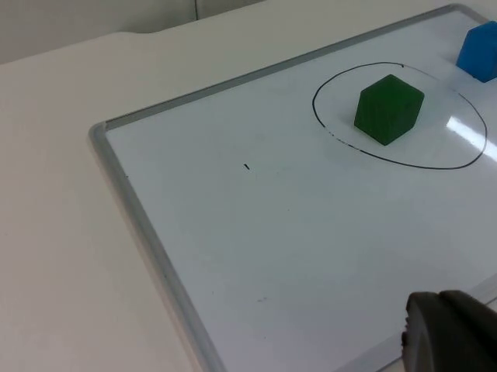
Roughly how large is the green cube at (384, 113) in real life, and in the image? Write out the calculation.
Real span ≈ 6.8 cm
Edges: (371, 136), (403, 82)
Span in pixels = sqrt((403 - 371)^2 + (136 - 82)^2) = 63 px
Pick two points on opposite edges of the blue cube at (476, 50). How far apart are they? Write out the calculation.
Real span ≈ 6.4 cm
Edges: (476, 27), (476, 78)
Span in pixels = 78 - 27 = 51 px
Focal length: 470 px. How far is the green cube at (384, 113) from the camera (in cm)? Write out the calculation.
Distance from the camera = focal length * real span / span in pixels = 470 * 6.8 / 63 = 50.7 cm
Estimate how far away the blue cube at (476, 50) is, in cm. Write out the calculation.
Distance from the camera = focal length * real span / span in pixels = 470 * 6.4 / 51 = 59.0 cm
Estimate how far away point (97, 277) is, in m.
0.44
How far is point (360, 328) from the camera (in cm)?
40.1
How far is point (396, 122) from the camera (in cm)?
52.2
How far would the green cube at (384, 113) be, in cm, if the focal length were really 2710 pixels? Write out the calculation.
Distance from the camera = focal length * real span / span in pixels = 2710 * 6.8 / 63 = 292.5 cm
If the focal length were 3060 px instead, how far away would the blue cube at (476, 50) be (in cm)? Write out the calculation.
Distance from the camera = focal length * real span / span in pixels = 3060 * 6.4 / 51 = 384.0 cm
